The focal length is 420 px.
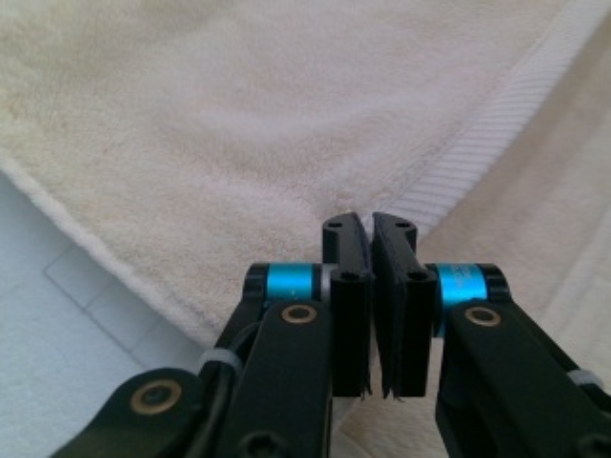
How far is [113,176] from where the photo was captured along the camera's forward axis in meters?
0.17

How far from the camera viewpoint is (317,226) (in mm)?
153

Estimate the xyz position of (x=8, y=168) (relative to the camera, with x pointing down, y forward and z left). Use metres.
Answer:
(-0.023, 0.165, 0.115)

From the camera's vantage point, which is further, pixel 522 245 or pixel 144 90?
pixel 144 90

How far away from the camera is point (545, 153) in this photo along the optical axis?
172 mm

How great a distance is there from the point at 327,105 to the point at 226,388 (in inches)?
5.95

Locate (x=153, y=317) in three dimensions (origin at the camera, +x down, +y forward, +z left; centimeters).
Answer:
(2.9, 13.5, 4.9)

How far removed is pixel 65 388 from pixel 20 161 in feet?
0.31

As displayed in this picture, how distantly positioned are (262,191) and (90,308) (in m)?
0.07

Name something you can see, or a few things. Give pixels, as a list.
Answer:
- ribbed hem (482, 144)

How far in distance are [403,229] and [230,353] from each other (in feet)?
0.16

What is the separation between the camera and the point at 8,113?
0.583 feet

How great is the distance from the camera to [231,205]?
0.527ft

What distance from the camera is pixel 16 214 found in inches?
6.52

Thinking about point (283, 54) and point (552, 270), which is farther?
point (283, 54)

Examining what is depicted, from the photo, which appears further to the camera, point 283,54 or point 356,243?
point 283,54

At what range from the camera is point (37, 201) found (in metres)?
0.16

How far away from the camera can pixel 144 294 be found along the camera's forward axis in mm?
133
